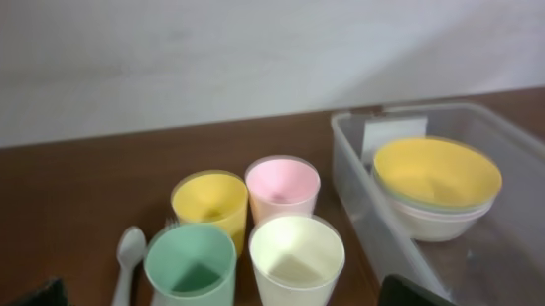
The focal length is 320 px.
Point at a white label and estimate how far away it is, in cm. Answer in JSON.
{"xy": [384, 130], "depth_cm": 41.2}
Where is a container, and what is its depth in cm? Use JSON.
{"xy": [481, 268], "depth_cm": 32.3}
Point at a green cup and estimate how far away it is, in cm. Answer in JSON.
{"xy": [191, 257], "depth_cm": 31.6}
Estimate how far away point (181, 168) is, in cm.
51.8
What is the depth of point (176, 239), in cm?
29.6
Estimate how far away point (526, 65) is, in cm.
60.3
